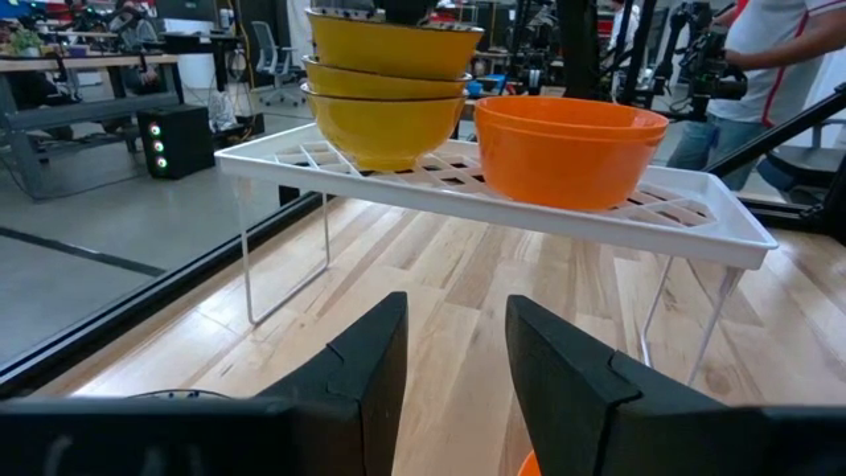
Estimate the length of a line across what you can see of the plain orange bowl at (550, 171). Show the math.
Real size ≈ 9.6 cm
Edge pixels: (482, 158), (639, 176)
Apparent size = sqrt((639 - 482)^2 + (176 - 158)^2) = 158 px
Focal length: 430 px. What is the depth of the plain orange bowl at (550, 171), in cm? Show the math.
Distance from the camera = focal length * real size / apparent size = 430 * 9.6 / 158 = 26.1 cm
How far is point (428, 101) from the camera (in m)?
0.277
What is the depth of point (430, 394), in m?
0.317
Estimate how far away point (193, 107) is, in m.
3.183
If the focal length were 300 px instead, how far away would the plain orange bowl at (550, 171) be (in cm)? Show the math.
Distance from the camera = focal length * real size / apparent size = 300 * 9.6 / 158 = 18.2 cm
